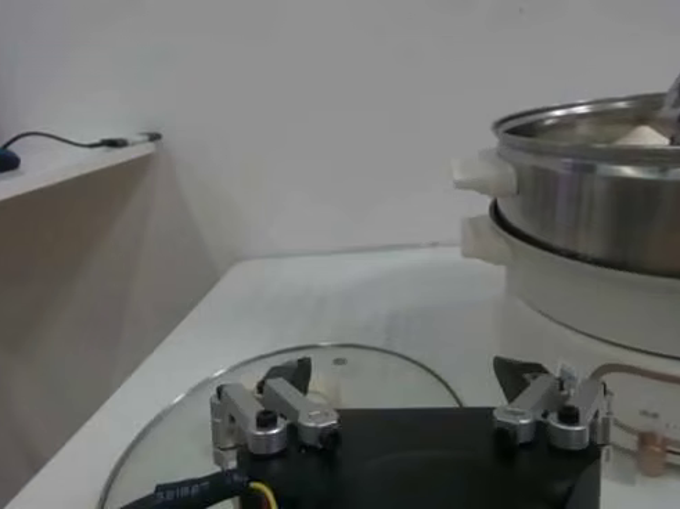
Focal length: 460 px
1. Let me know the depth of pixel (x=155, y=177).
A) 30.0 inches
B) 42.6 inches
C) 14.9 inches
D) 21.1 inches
A
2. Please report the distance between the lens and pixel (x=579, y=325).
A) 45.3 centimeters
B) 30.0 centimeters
B
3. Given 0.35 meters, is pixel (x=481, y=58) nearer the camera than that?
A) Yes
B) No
B
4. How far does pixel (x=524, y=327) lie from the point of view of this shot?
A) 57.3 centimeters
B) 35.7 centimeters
B
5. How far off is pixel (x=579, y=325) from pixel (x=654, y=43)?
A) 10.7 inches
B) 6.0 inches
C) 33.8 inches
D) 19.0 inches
D
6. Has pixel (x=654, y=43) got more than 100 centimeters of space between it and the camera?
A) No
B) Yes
A
